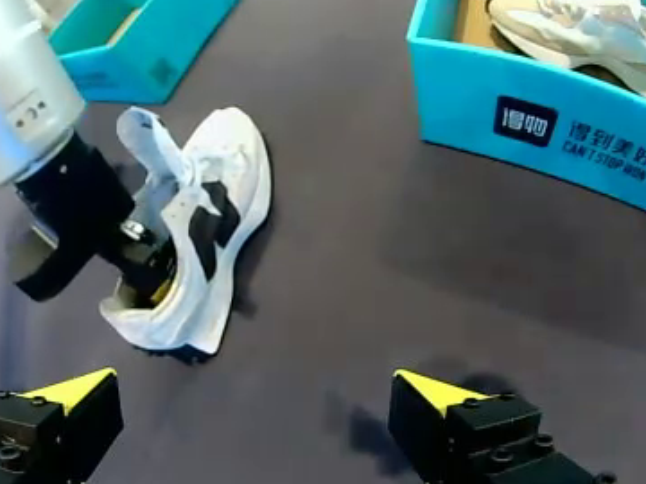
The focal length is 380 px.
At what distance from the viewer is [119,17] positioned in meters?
0.71

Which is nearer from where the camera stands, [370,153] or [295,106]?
[370,153]

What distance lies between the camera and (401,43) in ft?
1.49

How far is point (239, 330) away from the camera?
37.3cm

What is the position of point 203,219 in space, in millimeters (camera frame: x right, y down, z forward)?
(-112, -21, 343)

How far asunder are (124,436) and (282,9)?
68.0cm

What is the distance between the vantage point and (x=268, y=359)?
1.164 ft

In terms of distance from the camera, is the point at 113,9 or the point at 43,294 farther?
the point at 113,9

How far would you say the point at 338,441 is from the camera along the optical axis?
309mm

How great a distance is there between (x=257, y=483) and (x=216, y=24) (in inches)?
27.43

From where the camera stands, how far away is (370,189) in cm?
39.1

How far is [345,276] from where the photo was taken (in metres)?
0.36

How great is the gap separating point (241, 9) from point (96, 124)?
0.35m

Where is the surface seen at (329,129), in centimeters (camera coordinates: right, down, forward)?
(1.0, -13.2, 43.4)

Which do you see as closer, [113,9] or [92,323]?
[92,323]

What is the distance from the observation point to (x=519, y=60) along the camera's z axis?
0.23m

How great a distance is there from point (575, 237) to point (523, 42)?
23.2 centimetres
